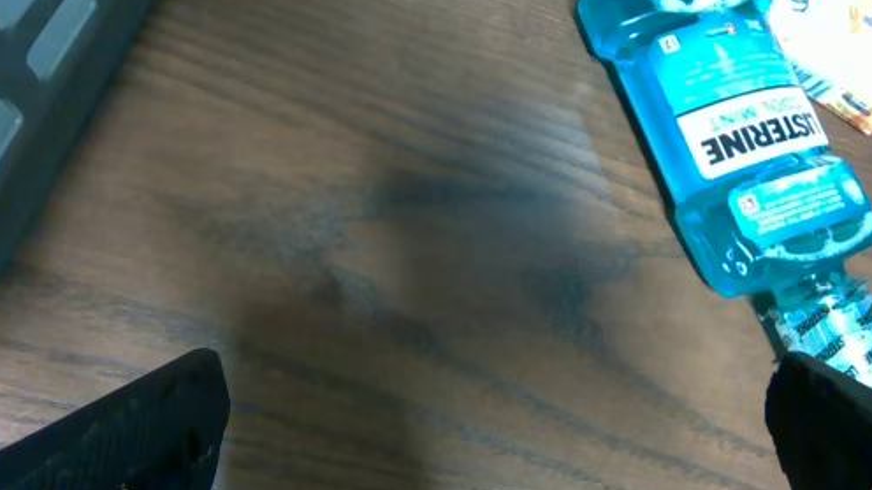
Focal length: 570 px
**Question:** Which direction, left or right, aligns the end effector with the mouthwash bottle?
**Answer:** right

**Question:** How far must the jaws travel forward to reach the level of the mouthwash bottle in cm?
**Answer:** 9.2 centimetres

